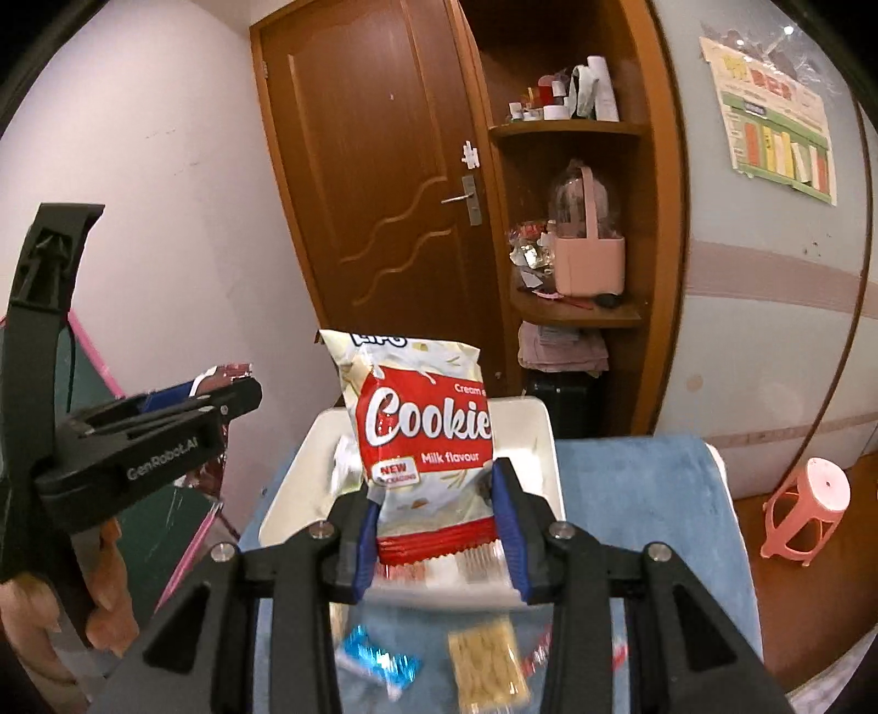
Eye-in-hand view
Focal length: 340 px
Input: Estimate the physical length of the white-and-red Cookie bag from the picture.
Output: approximately 7.4 cm
